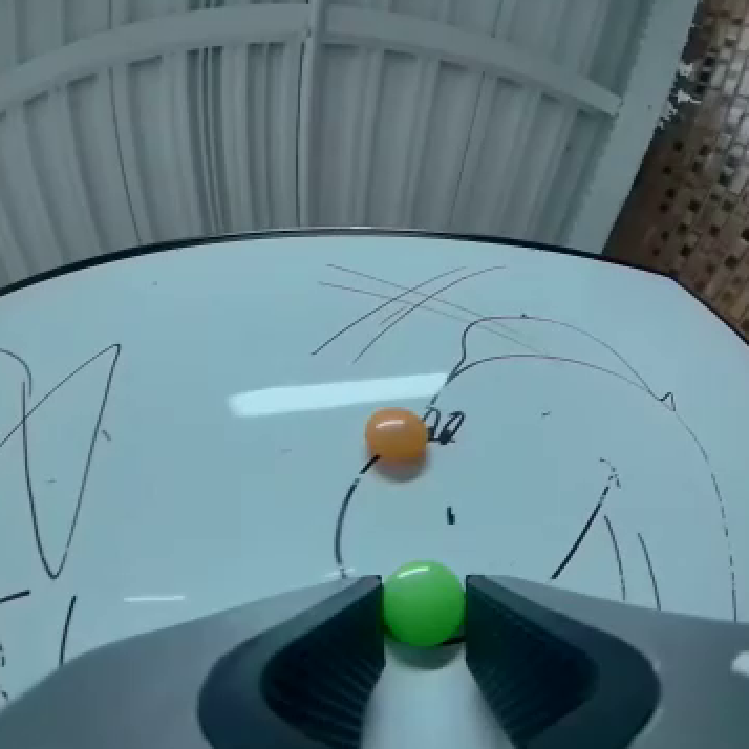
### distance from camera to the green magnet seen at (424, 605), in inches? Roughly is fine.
approximately 4 in

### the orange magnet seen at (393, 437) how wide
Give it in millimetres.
approximately 28 mm

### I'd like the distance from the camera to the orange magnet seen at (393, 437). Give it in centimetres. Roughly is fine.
approximately 14 cm

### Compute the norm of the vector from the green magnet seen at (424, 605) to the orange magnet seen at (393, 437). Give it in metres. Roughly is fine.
approximately 0.07 m

